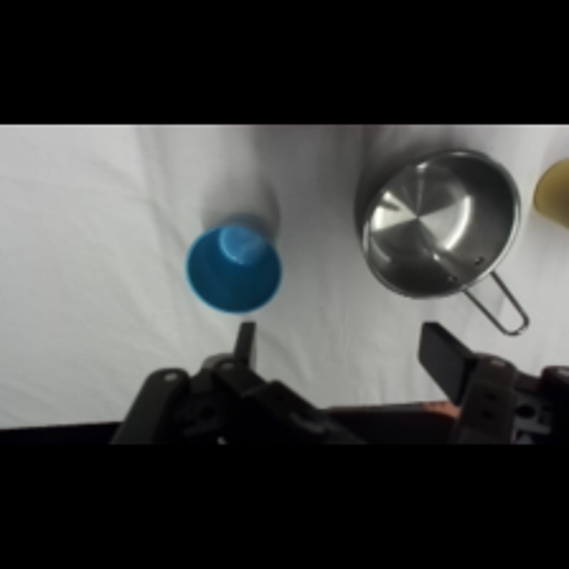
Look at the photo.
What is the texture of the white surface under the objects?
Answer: Wrinkled, like cloth
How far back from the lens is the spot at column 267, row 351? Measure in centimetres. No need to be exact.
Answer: Roughly 39 centimetres from the viewpoint.
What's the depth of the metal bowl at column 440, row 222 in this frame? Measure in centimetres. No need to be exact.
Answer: The depth is 32 centimetres.
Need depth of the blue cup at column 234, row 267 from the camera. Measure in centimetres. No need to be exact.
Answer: 33 centimetres or so.
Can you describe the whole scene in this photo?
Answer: A blue cup and a shiny metal pan-like container with a wire handle sit on a white cloth, with part of a yellow object at the right edge. Black gripper fingers reach in from the bottom, and black bands fill the top and bottom of the image.
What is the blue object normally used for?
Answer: Holding drinks
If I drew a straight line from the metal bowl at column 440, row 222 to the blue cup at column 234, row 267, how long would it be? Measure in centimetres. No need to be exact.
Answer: Estimated: 22 centimetres.
